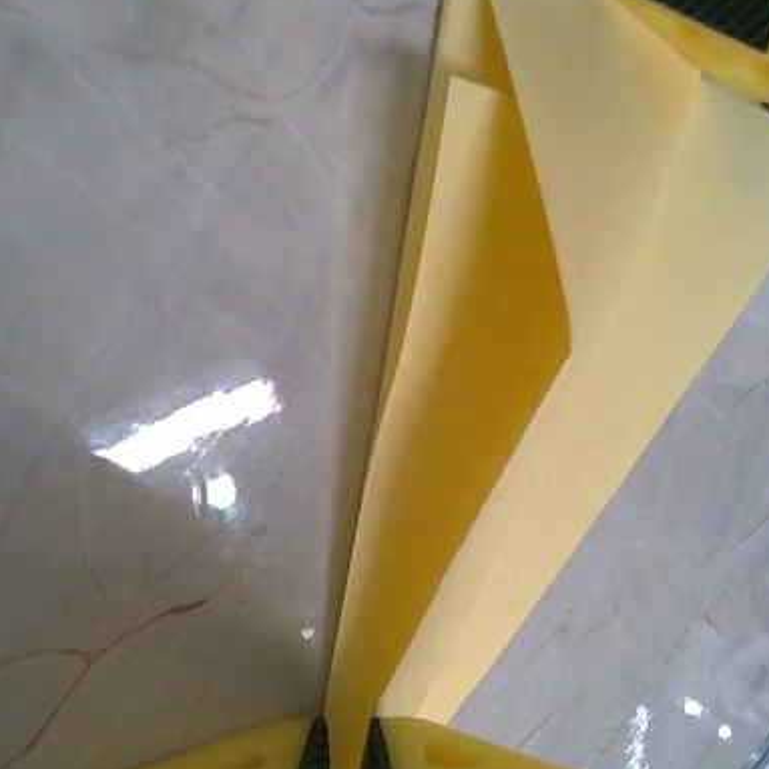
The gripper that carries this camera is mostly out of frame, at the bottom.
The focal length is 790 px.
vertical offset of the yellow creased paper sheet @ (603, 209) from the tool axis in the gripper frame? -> Up 5.7 cm.
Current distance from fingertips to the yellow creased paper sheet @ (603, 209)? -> 7.4 cm.
